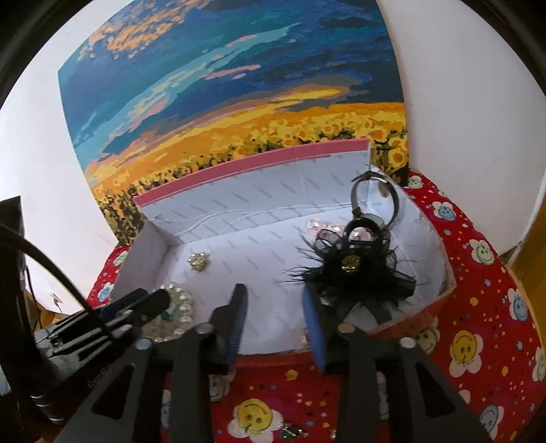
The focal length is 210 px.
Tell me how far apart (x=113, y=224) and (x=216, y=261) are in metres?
0.233

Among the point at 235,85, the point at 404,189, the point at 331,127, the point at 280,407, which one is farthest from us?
the point at 404,189

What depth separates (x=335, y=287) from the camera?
0.426ft

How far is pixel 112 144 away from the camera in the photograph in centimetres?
21.2

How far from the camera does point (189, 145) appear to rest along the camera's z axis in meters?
0.224

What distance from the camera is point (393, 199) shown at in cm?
15.6

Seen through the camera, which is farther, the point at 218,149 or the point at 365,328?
the point at 218,149

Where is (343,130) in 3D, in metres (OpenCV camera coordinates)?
(0.082, -0.124, 0.212)

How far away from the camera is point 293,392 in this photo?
0.112 metres

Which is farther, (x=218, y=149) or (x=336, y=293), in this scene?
(x=218, y=149)

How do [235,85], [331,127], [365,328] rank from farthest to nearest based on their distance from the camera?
[331,127] → [235,85] → [365,328]

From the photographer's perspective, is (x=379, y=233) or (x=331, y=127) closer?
(x=379, y=233)

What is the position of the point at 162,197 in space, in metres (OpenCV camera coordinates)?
(-0.128, -0.044, 0.213)

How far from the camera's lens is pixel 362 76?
0.170 meters

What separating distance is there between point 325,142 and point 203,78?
157mm

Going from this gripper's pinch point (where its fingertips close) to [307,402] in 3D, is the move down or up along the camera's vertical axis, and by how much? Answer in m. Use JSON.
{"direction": "down", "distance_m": 0.073}

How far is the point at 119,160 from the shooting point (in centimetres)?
22.7

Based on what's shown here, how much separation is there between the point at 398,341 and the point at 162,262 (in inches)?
10.49

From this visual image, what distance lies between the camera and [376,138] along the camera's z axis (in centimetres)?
21.4

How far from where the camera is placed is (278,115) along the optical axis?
206 mm

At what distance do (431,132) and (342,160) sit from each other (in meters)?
0.216

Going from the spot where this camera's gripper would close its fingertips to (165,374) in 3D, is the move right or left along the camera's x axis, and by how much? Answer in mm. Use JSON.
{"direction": "left", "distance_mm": 45}

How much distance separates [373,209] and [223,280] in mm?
179

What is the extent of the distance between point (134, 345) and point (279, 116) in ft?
0.779

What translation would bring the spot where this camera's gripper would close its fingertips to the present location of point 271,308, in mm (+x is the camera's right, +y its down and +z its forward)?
(-3, 23, 35)

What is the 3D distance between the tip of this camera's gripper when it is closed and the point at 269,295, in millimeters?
47

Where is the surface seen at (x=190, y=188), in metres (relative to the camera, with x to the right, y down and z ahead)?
(-0.090, -0.052, 0.209)
